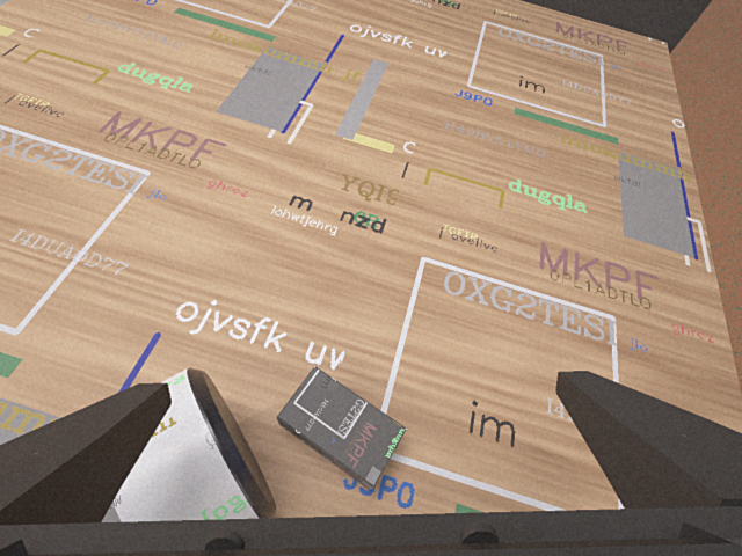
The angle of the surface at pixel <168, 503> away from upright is 70 deg.
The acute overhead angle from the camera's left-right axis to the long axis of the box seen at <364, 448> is 32 deg.
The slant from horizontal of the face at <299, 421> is 0 deg.
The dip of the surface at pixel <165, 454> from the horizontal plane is 3 deg.
